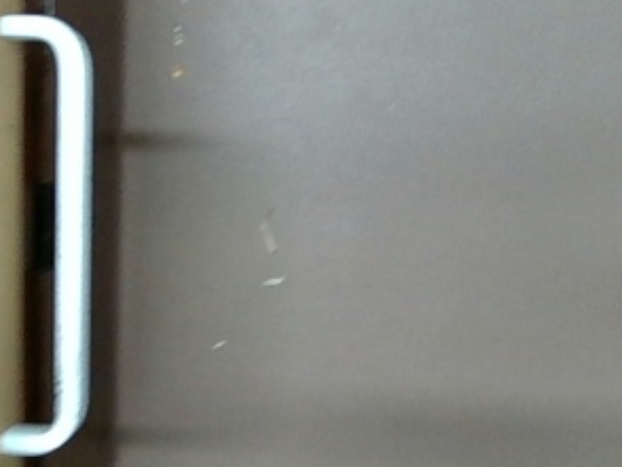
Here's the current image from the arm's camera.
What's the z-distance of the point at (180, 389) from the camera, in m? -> 0.461 metres
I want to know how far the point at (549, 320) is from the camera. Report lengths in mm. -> 447 millimetres
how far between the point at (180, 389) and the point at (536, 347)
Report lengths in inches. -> 7.6 inches
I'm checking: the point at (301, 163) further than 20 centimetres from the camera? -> Yes
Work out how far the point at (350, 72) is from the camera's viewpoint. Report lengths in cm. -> 44.3 centimetres
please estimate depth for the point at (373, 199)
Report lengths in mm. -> 447 millimetres
